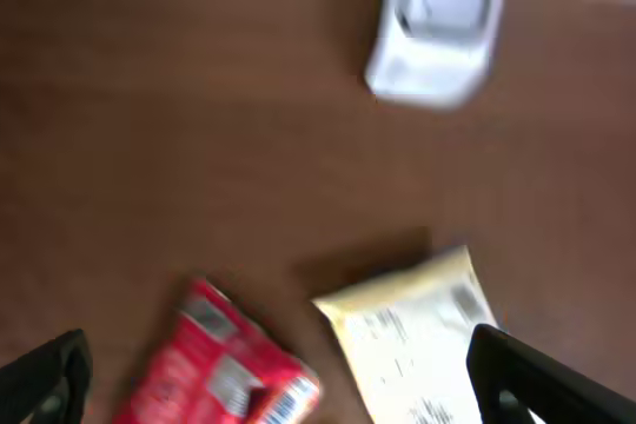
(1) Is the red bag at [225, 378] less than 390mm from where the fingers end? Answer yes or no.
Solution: yes
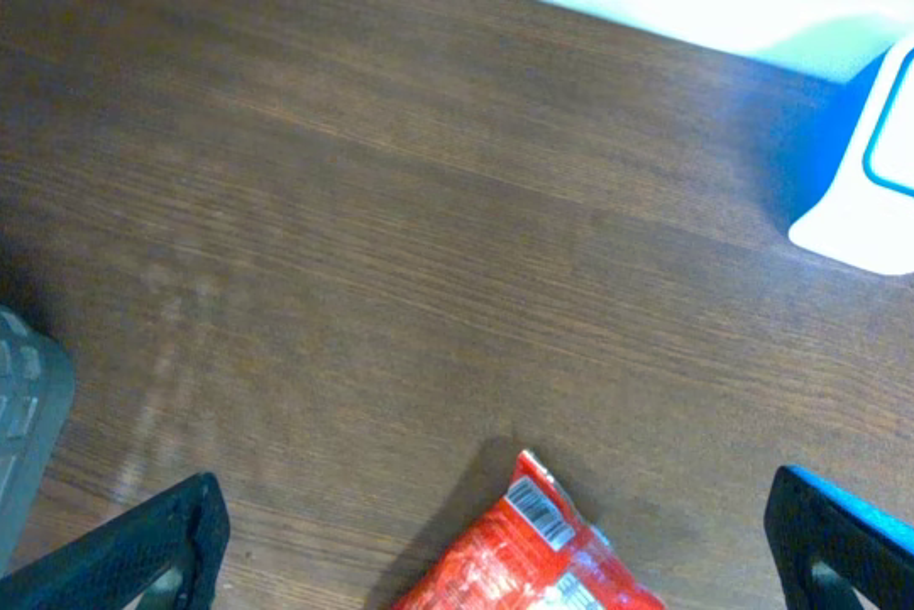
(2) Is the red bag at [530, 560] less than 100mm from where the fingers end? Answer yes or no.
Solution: no
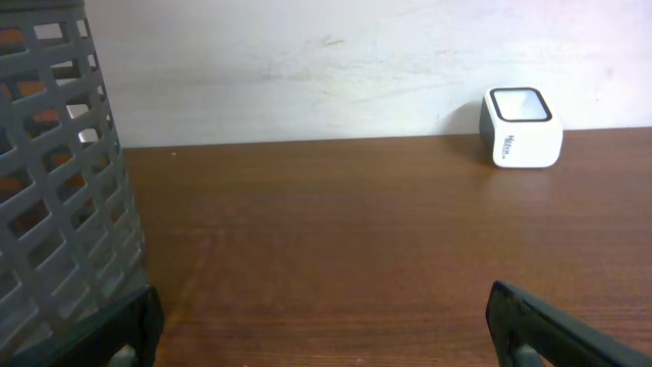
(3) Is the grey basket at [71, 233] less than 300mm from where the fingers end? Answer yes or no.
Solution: yes
